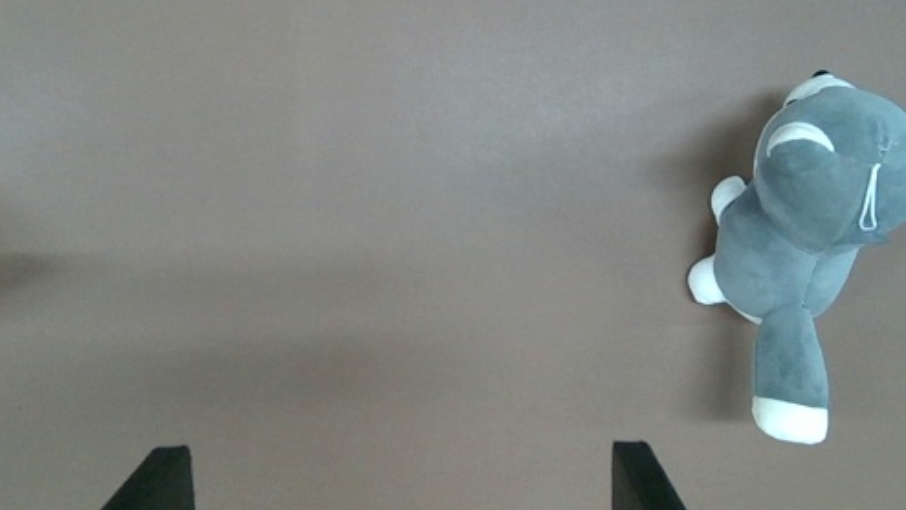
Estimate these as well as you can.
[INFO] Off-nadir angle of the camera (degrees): 8°
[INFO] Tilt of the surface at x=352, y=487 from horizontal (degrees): 0°
